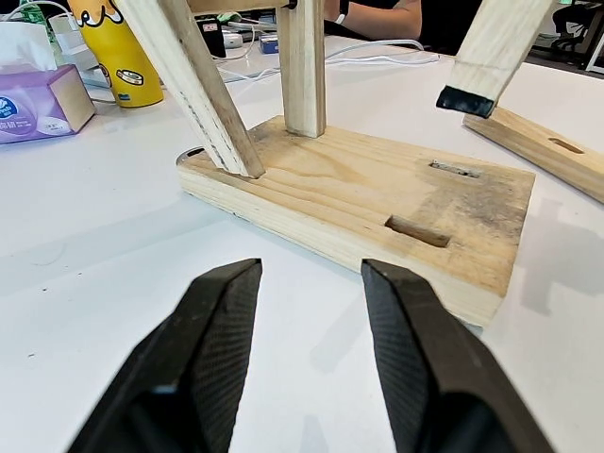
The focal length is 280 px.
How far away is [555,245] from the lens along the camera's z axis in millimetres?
192

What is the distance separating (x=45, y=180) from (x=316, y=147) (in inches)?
10.24

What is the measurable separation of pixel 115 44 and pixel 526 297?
524 millimetres

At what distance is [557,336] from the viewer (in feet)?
0.471

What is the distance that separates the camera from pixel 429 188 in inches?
7.73

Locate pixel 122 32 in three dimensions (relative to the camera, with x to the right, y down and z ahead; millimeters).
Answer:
(-242, -280, 369)

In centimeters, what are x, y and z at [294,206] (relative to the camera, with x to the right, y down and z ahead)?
(-0.9, -2.7, 18.4)

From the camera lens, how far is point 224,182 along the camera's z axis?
0.681ft

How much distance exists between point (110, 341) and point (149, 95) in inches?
16.45

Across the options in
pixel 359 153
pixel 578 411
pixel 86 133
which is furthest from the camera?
pixel 86 133

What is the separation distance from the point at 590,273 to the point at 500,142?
17.2 cm

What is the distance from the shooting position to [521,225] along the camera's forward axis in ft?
0.542

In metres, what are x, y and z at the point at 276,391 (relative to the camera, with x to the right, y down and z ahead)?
(-0.014, 0.063, 0.124)

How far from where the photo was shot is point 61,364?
136 millimetres

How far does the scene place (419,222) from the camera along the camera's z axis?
6.66 inches

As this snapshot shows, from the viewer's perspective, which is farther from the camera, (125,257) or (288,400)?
(125,257)

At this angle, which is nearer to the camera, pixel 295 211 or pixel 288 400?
pixel 288 400

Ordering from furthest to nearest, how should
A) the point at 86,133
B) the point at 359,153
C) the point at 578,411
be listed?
the point at 86,133, the point at 359,153, the point at 578,411

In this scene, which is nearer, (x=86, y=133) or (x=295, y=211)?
(x=295, y=211)

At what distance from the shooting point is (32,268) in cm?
18.5

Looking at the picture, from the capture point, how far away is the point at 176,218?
220 millimetres

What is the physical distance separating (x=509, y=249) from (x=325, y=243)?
0.323 feet
